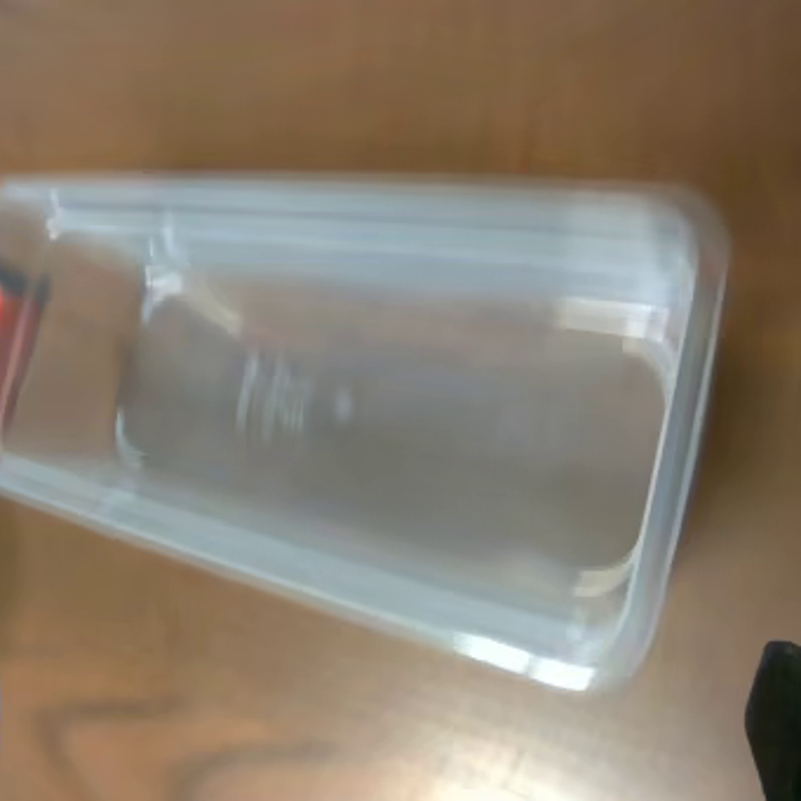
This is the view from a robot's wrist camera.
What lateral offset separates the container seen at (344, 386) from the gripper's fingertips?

left 1.4 centimetres

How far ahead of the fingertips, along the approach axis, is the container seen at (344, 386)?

25.3 centimetres

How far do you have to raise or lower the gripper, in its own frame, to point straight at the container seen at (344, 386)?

down 6.0 centimetres

